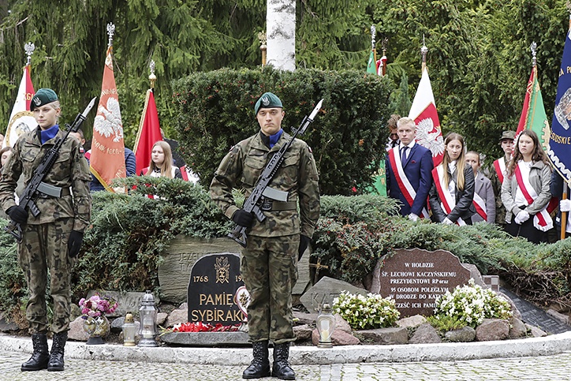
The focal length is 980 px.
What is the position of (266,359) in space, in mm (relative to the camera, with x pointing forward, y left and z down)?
(7395, 140, 1275)

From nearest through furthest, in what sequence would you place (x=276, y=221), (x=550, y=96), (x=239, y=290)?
(x=276, y=221) → (x=239, y=290) → (x=550, y=96)

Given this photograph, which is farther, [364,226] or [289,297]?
[364,226]

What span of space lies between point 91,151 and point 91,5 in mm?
5933

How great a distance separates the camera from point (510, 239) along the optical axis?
37.4 feet

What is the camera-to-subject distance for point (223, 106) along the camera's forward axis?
10.6 m

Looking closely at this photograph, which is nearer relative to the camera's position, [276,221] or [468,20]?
[276,221]

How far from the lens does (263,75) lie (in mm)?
10585

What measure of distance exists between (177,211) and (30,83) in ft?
21.4

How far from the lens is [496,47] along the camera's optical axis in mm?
20038

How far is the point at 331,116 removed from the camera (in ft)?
34.5

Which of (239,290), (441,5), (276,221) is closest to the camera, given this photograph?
(276,221)

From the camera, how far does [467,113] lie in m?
19.2

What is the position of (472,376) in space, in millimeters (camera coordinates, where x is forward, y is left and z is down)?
(7326, -1395, 1386)

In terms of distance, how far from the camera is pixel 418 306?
9283mm

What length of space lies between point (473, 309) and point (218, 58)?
1168 cm

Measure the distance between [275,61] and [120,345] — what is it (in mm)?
4505

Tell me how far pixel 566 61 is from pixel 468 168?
2.24 metres

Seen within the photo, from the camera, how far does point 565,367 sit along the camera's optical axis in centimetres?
781

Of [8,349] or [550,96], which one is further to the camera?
[550,96]

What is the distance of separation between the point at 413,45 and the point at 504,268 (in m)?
16.3

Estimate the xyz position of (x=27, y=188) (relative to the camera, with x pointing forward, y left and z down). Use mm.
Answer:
(7777, 2061, -13)

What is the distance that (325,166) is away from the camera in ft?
35.2
